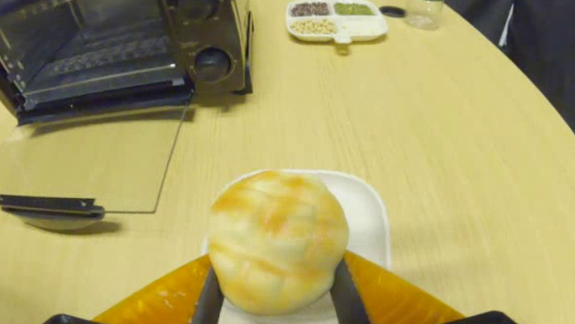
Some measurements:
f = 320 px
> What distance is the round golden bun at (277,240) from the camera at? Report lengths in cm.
Approximately 11.9 centimeters.
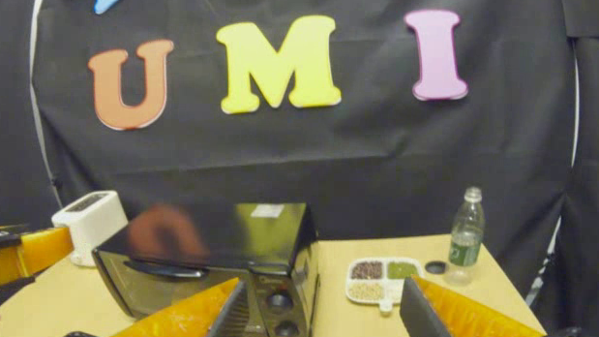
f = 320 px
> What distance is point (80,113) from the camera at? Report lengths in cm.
Approximately 82.0 centimeters.
